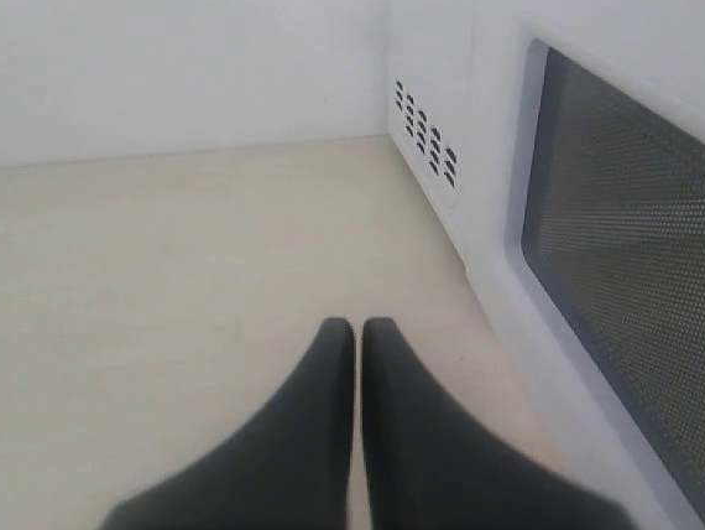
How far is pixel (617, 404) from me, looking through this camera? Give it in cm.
26.7 cm

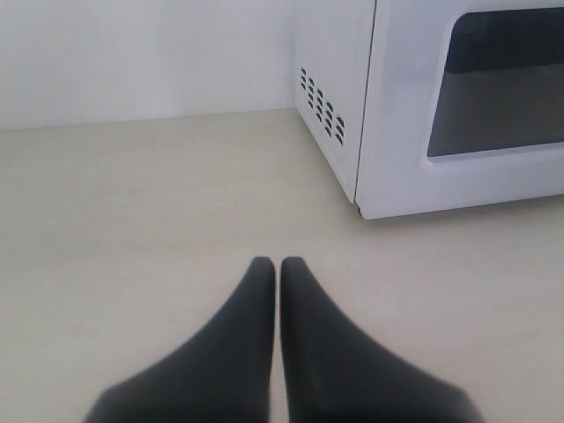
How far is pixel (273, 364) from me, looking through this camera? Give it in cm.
10.1 cm

